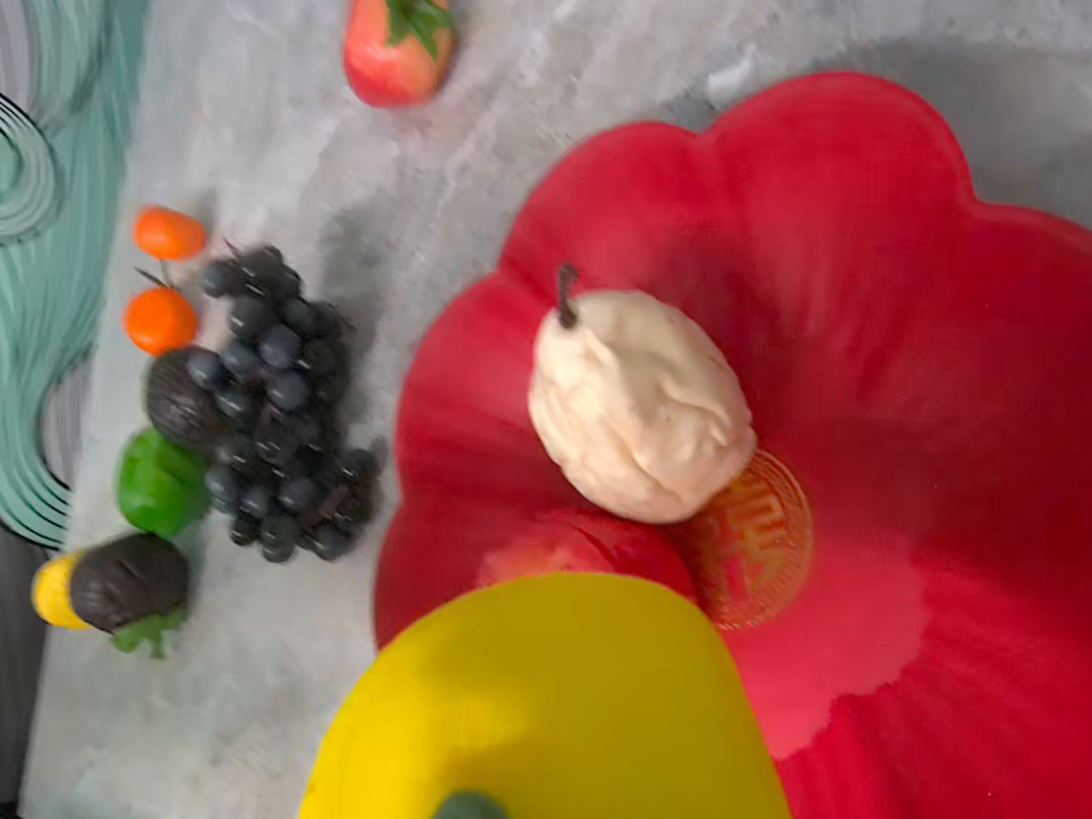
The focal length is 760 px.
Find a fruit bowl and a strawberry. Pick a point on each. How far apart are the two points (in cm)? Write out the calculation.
Fruit bowl: pixel (980, 369), depth ≈ 21.1 cm
Strawberry: pixel (398, 50), depth ≈ 37.8 cm
Offset in the image plane ≈ 25.8 cm
Depth offset = 37.8 - 21.1 = 16.7 cm
Straight-line distance = √(offset in the image plane² + depth offset²) = √(25.8² + 16.7²) = 30.7 cm
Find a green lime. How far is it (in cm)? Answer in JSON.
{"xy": [158, 484], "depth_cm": 45.2}
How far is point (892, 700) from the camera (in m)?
0.23
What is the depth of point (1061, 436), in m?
0.19
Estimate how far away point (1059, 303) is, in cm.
18.3
